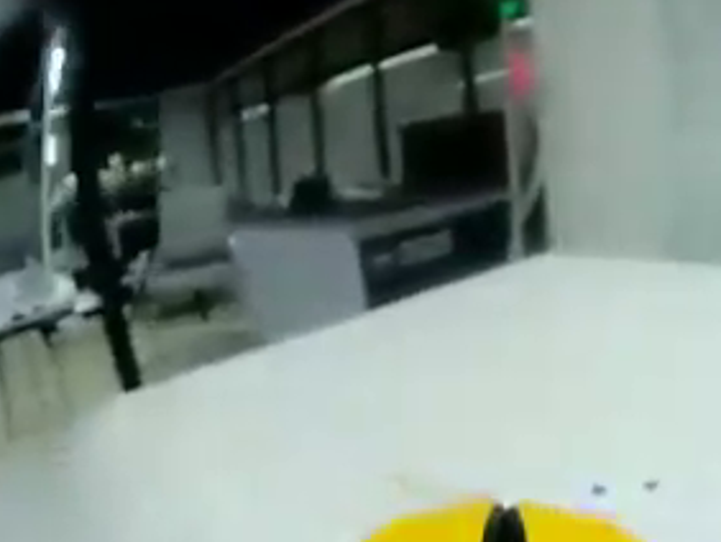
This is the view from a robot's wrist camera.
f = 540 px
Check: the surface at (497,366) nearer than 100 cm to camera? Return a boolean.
True
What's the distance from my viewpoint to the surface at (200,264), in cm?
308.0
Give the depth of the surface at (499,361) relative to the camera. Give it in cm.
54.2
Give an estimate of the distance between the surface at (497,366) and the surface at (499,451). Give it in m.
0.162
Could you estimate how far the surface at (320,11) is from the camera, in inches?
161.3
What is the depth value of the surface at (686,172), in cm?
102.0
